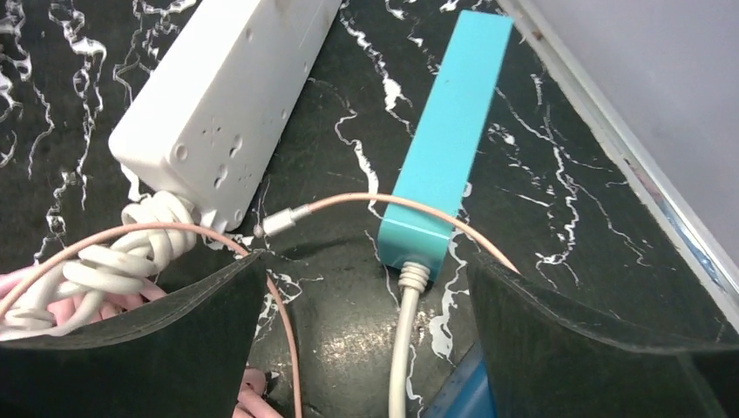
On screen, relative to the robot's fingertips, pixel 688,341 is lower.
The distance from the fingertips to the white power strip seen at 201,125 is 9cm.
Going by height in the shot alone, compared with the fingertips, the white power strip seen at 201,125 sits higher.
